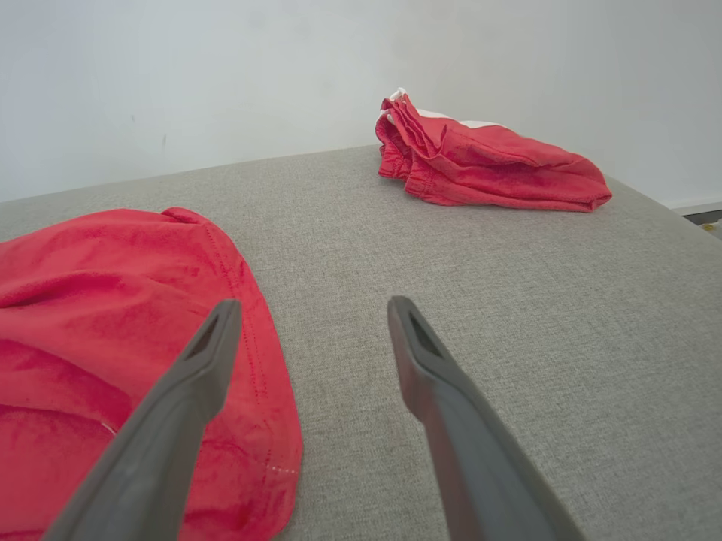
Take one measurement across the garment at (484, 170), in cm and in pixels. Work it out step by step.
True span ≈ 19.7 cm
Edge pixels: (375, 130), (592, 210)
Apparent span = √((592 − 375)² + (210 − 130)²) = 231 px
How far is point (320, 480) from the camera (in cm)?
15.0
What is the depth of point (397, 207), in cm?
29.9
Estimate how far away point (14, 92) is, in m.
0.489
